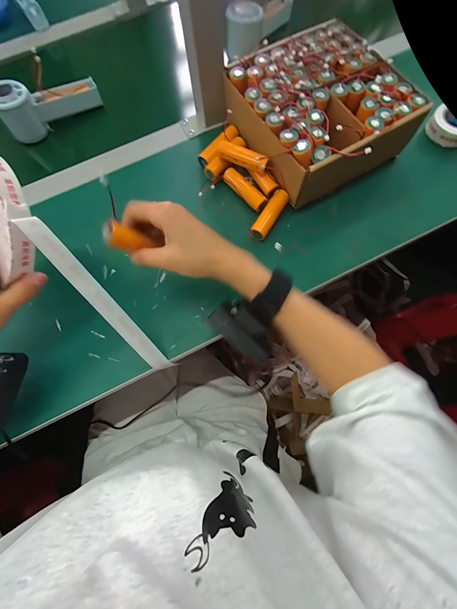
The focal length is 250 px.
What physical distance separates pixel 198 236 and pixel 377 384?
20.7 cm

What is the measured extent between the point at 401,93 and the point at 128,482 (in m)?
0.518

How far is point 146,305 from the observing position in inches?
12.77

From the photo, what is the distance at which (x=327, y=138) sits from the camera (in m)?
0.292

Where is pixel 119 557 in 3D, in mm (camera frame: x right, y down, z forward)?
(-69, 161, 161)

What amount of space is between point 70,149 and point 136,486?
0.563m

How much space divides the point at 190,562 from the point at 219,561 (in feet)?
0.076

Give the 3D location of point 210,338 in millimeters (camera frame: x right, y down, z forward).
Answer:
(-22, 42, 311)

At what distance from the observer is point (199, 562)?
15.3 centimetres

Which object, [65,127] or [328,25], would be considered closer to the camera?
[328,25]

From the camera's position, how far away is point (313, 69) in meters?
0.324

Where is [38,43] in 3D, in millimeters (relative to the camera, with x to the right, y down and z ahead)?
(-361, -495, 481)

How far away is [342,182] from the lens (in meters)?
0.353

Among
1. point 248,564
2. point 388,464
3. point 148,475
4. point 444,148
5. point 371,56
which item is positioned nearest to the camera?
point 248,564

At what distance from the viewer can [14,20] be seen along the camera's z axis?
1.573 feet

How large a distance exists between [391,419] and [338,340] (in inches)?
2.90

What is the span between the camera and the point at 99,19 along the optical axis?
0.489 meters

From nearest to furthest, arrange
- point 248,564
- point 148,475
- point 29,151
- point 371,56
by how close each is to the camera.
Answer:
1. point 248,564
2. point 148,475
3. point 371,56
4. point 29,151

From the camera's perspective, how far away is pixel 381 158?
0.356 meters

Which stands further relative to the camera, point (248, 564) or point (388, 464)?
point (388, 464)

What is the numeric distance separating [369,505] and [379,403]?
0.285ft

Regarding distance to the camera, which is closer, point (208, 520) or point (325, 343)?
point (208, 520)

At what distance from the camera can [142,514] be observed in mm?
192
